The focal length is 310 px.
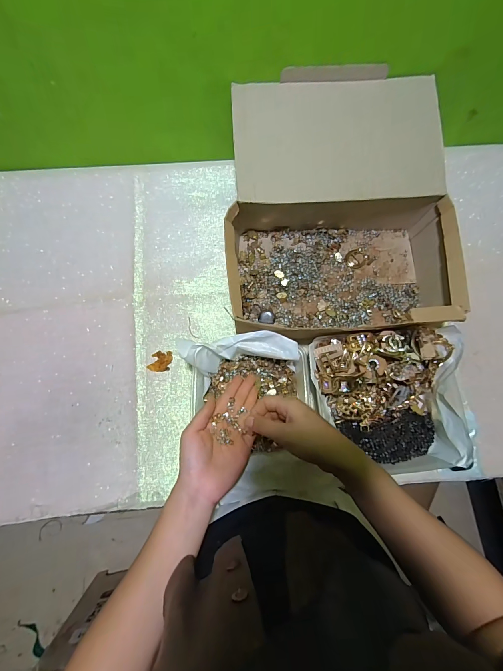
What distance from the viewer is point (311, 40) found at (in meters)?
0.420

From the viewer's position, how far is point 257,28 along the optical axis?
42.1 centimetres

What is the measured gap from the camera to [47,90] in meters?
0.452

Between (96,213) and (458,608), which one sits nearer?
(458,608)

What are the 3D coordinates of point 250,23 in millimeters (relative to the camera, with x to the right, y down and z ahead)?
(-2, -427, 418)

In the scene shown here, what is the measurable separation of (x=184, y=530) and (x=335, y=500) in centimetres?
18.9

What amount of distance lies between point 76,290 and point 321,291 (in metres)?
0.419

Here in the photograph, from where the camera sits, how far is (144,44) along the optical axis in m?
0.423

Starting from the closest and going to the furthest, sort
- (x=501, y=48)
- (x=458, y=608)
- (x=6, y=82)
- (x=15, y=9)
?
(x=458, y=608) → (x=15, y=9) → (x=6, y=82) → (x=501, y=48)

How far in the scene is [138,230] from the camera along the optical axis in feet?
1.819

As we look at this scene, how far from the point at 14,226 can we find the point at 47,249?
7.9 cm

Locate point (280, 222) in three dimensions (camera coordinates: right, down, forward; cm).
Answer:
(5.0, -19.5, 53.1)

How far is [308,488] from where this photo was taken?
0.389 metres

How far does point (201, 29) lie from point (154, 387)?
515 millimetres

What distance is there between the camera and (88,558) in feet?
3.463

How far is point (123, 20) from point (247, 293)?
0.394m

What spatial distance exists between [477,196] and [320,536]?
0.654 m

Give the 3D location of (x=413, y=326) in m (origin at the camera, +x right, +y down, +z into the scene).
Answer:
(0.232, -0.013, 0.437)

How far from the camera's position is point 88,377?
489mm

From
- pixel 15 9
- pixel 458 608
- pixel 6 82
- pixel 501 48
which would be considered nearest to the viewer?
pixel 458 608

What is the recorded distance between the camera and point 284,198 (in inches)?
17.94

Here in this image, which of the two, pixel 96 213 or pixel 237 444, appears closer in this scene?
pixel 237 444

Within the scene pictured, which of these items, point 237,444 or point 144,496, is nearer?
point 237,444
